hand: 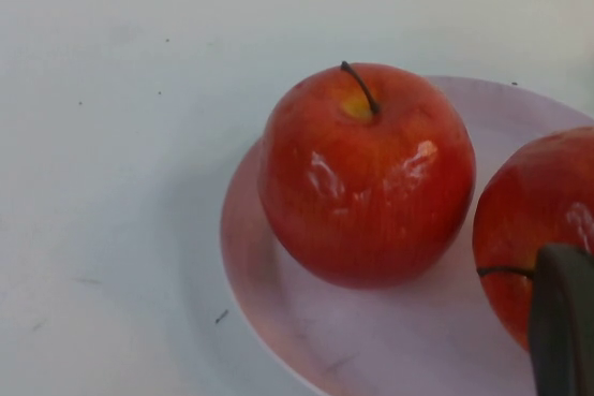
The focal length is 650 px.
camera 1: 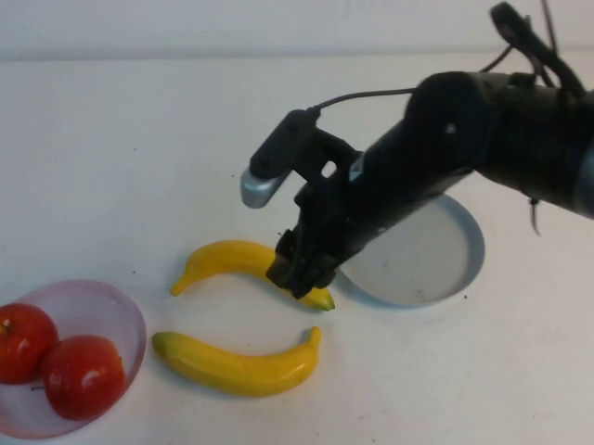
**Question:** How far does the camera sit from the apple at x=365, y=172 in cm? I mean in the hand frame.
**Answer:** Maybe 20.6cm.

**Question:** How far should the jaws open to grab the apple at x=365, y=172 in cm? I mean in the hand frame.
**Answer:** It measures about 7.5cm.

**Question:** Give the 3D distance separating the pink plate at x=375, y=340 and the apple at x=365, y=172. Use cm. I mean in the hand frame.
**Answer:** Around 6.7cm.

